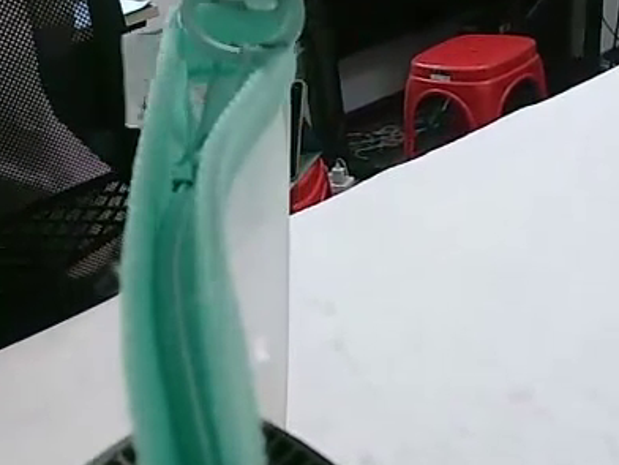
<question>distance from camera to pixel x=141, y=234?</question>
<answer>Approx. 0.108 meters</answer>
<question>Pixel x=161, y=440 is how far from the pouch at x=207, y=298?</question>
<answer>Approx. 0.022 meters</answer>
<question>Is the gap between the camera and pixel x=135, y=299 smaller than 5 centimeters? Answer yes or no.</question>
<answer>No</answer>
